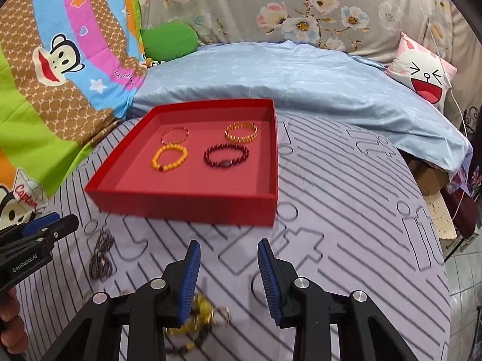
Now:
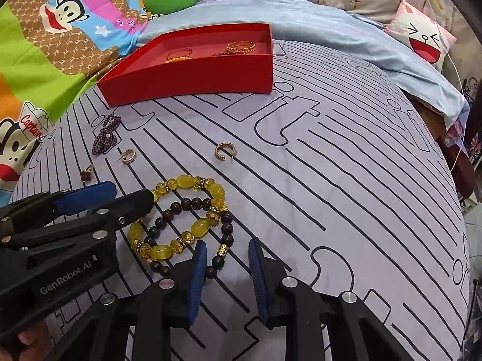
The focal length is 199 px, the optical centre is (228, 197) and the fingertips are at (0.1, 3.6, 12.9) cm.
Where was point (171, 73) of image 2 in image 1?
[165, 201]
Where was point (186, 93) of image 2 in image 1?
[181, 219]
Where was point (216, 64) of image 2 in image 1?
[213, 201]
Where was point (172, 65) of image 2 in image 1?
[165, 197]
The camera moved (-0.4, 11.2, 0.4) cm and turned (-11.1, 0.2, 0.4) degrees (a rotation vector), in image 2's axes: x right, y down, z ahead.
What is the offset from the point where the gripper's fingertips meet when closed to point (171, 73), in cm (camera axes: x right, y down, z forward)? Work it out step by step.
Match in image 1: (165, 201)
Lens distortion: too large to triangulate
Estimated depth ≈ 19.3 cm
Right of the camera ≈ -6.6 cm
Down from the camera ≈ -14.4 cm
From the fingertips = (right, down, depth) - fingertips = (-6.6, -14.4, 19.3) - (0.1, 3.6, 12.9) = (-6.7, -18.0, 6.4) cm
If I closed now, would that point be between the fingertips? no
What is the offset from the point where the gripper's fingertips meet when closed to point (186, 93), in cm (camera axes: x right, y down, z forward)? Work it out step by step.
Match in image 1: (181, 219)
Lens distortion: too large to triangulate
Estimated depth ≈ 21.9 cm
Right of the camera ≈ -5.1 cm
Down from the camera ≈ -12.8 cm
From the fingertips = (right, down, depth) - fingertips = (-5.1, -12.8, 21.9) - (0.1, 3.6, 12.9) = (-5.2, -16.4, 9.0) cm
If I closed now, would that point be between the fingertips? no
